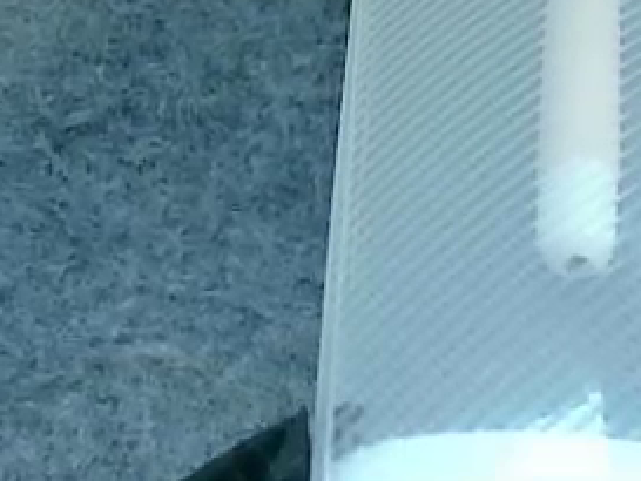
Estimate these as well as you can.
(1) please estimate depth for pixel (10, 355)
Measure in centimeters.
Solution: 22.4
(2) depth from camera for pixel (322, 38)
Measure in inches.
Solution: 9.3
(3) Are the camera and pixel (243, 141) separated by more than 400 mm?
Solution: no
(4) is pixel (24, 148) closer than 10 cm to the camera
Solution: no
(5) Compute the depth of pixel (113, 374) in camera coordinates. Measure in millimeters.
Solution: 223
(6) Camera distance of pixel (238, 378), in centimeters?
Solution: 22.2
